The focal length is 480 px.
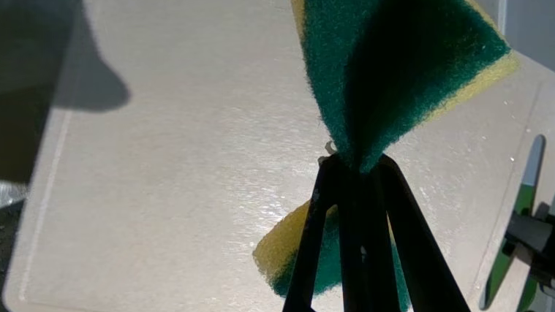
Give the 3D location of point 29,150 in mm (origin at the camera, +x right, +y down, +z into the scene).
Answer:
(-241, -4, 487)

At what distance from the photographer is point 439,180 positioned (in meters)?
0.327

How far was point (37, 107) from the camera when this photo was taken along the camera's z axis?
490mm

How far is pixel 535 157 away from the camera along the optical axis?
1.248 ft

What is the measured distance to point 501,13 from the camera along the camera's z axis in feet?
2.019

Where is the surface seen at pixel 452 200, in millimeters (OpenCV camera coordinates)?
(128, 33, 336)

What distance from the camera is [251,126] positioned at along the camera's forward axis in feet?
0.876

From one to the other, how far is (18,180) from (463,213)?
414 mm

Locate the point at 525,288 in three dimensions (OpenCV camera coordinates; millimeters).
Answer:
(223, 119, 403)

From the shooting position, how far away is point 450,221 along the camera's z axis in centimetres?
33.9

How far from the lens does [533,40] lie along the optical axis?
0.609m

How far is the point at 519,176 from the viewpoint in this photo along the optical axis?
361 millimetres

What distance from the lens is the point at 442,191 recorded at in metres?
0.330

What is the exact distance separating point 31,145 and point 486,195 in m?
0.424
